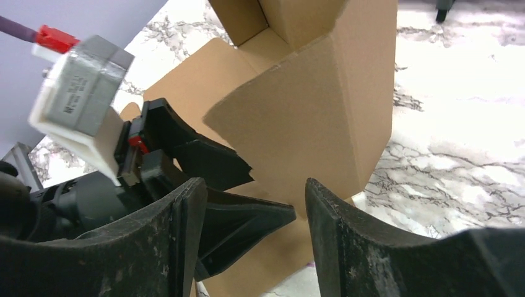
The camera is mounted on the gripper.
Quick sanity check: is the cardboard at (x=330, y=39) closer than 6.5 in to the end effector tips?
Yep.
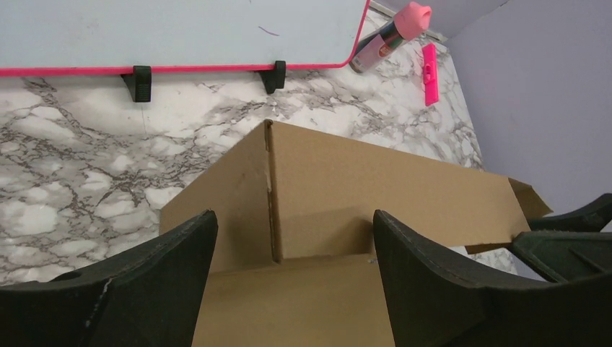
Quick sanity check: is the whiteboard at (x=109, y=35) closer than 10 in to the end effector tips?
Yep.
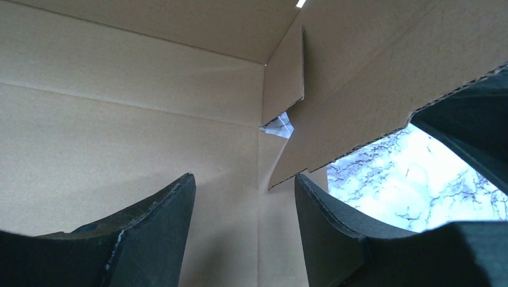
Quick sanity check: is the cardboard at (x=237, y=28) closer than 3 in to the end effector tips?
Nope.
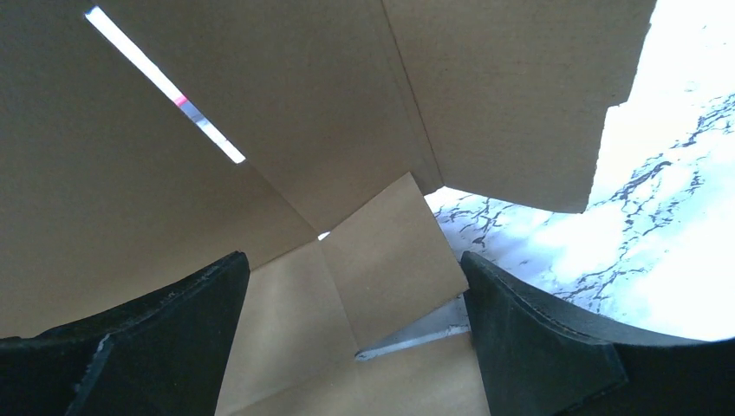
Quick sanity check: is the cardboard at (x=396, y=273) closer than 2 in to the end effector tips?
Yep.
